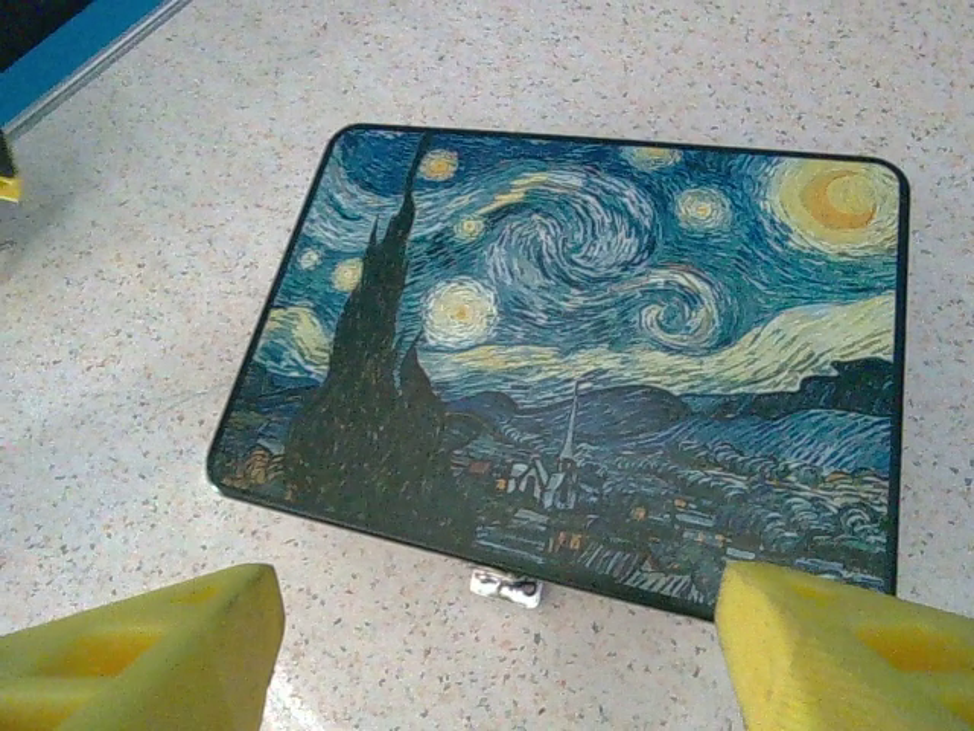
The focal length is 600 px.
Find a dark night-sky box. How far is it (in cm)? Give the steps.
Pixel: (609, 337)
Endpoints: (246, 350), (902, 395)
Size in pixels = √((902 - 246)² + (395 - 350)²) = 658 px
Physical size ≈ 24.5 cm
Distance from the camera = focal length · physical size / size in pixels = 600 · 24.5 / 658 = 22.3 cm
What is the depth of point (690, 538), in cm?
19.2
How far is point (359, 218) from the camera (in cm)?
26.1
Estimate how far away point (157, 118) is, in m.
0.436
